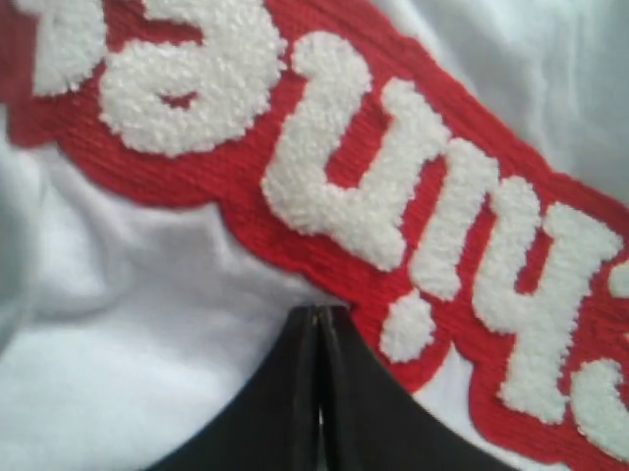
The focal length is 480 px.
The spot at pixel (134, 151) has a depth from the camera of 112 mm.
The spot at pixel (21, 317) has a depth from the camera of 105 mm.
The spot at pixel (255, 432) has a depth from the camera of 67 mm.
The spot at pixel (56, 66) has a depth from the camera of 107 mm.
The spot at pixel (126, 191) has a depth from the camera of 112 mm.
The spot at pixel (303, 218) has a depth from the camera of 125 mm.
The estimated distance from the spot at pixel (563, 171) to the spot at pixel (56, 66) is 150 mm.
